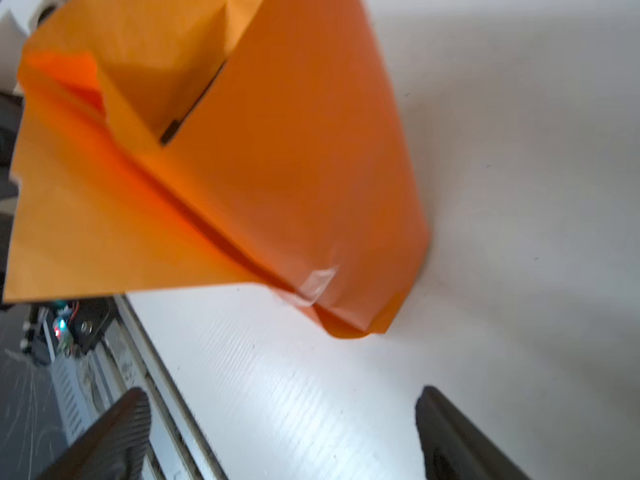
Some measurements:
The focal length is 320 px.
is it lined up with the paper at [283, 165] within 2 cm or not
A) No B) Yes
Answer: A
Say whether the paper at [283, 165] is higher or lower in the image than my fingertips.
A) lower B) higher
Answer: B
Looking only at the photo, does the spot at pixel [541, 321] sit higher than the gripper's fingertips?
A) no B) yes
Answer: B
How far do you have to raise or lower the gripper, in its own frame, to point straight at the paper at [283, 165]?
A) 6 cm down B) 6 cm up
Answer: B
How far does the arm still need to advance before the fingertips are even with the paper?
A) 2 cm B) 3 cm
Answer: B
